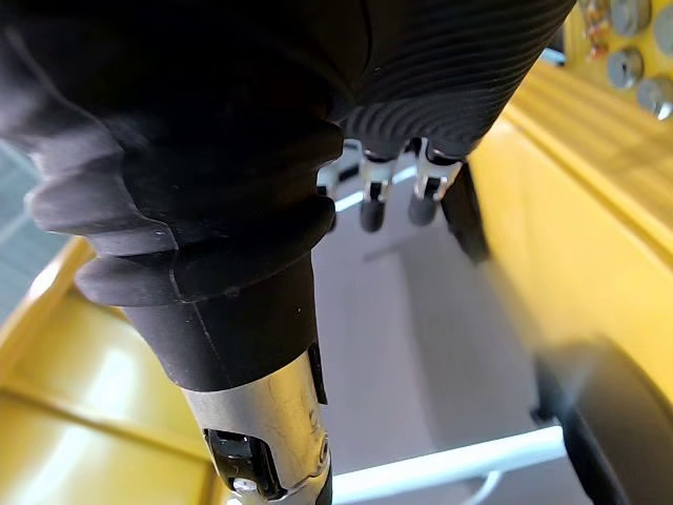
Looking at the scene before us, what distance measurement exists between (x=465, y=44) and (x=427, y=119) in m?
0.032

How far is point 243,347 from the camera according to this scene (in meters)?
0.074

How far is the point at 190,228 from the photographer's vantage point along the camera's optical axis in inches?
2.24

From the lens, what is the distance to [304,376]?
0.298 feet

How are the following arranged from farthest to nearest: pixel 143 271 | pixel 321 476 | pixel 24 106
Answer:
pixel 321 476 > pixel 143 271 > pixel 24 106

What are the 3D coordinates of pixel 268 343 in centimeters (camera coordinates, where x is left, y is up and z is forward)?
(1.4, -1.9, 7.7)

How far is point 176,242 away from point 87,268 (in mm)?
20

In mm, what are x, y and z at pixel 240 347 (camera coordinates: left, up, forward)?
(20, -19, 74)

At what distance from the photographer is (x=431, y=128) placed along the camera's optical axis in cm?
9.8

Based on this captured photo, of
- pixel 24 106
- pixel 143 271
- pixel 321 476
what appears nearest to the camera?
pixel 24 106

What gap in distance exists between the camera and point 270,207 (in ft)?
0.198

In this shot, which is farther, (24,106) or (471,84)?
(471,84)

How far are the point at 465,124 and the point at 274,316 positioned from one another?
0.259 ft

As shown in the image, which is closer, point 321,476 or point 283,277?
point 283,277

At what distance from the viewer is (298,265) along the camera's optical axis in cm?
7.1

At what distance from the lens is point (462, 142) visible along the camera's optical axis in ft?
0.356

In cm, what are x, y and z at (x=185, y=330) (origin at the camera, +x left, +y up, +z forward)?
(3.1, -1.4, 7.0)

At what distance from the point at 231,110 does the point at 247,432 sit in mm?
78

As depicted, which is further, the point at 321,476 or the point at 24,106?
the point at 321,476

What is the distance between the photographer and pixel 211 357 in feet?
0.240

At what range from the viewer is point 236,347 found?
7.4 cm

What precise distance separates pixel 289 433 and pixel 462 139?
107 millimetres

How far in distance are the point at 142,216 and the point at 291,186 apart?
26 mm
